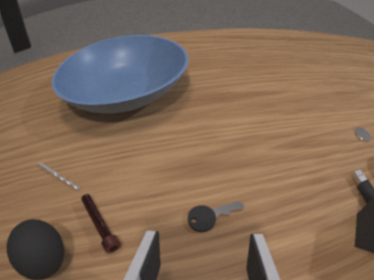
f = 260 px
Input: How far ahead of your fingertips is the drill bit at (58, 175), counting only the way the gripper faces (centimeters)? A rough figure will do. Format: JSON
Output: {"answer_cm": 6}
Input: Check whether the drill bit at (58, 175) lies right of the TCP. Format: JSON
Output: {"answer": false}
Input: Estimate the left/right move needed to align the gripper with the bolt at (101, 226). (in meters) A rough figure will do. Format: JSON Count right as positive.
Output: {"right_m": -0.07}
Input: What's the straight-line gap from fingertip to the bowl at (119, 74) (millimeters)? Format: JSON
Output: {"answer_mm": 239}
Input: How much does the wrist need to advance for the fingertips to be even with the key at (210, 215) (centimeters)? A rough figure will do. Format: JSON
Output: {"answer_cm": 5}
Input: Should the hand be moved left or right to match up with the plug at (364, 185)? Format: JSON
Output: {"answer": "right"}
